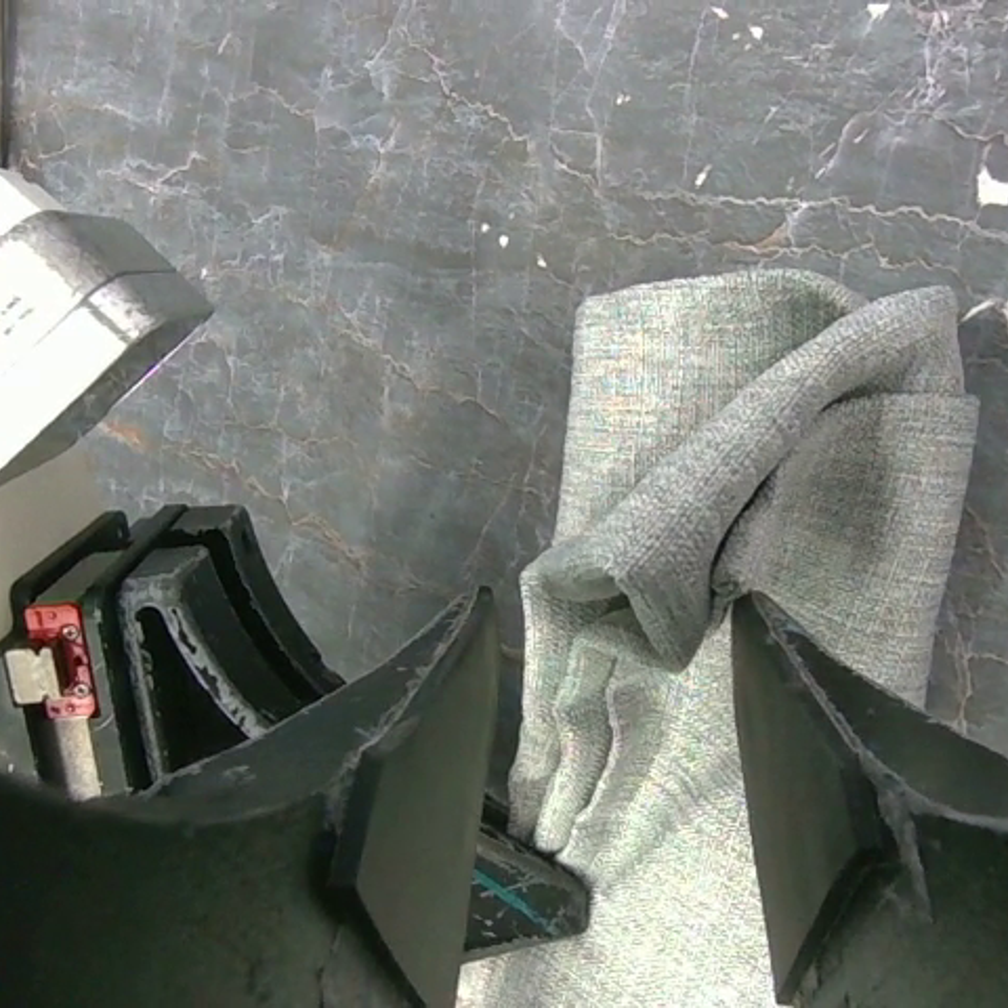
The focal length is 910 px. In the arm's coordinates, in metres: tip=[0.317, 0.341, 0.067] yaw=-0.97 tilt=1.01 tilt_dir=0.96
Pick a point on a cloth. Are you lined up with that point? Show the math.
Cloth: pixel (773, 410)
Spot straight below the gripper: (613, 609)
Offset right in the image ≈ 0.024 m
Offset up in the image ≈ 0.032 m
Image right, in the arm's axes = (cos(yaw), sin(yaw)) = (cos(-0.97), sin(-0.97)) = (0.565, -0.825)
Image up, in the arm's axes = (-sin(yaw), cos(yaw)) = (0.825, 0.565)
Move = offset right · image right + offset up · image up = 0.024 · (0.565, -0.825) + 0.032 · (0.825, 0.565) = (0.040, -0.002) m
Goal = tip + move = (0.317, 0.341) + (0.040, -0.002) = (0.357, 0.339) m
Length of the move = √(0.040² + (-0.002)²) = 0.040 m
Lined up (within 0.02 m)? 0.040 ≥ 0.02, so no
